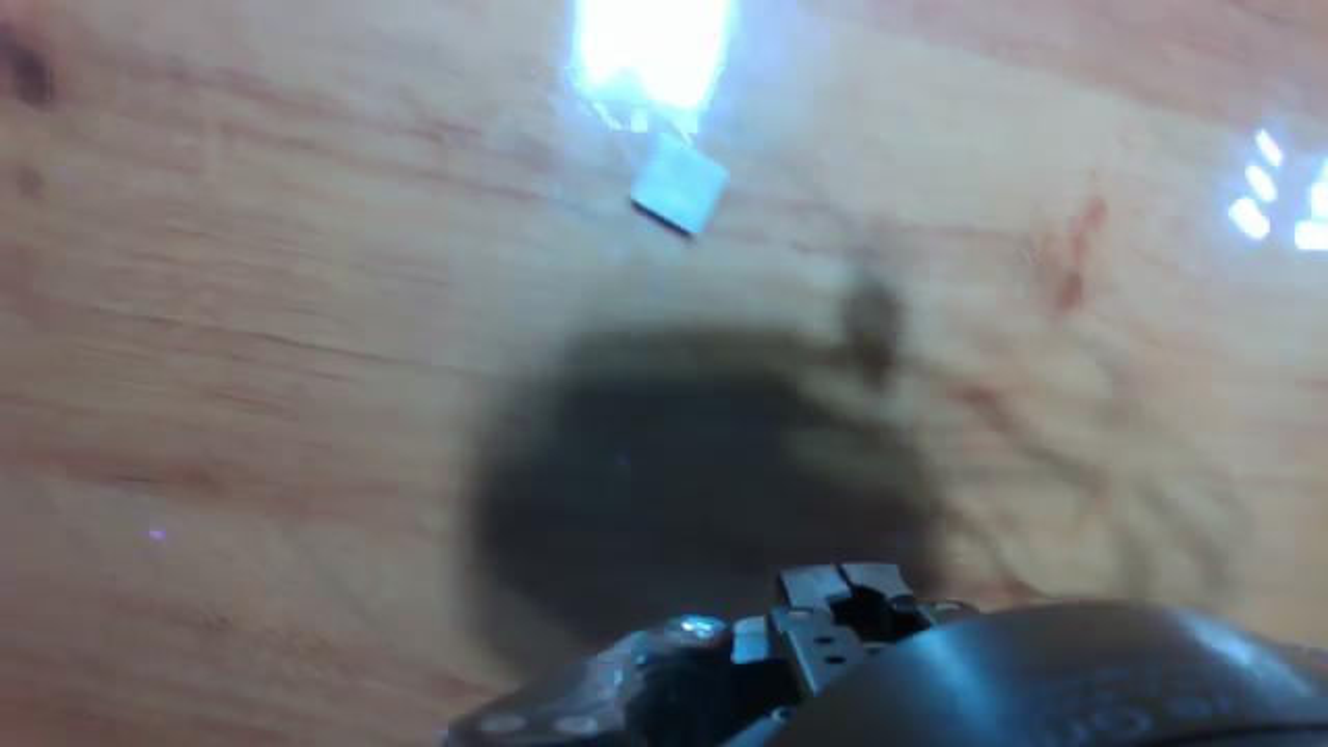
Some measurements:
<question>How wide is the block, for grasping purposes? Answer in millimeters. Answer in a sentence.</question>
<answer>Width-wise, the block comes in at 34 mm.</answer>
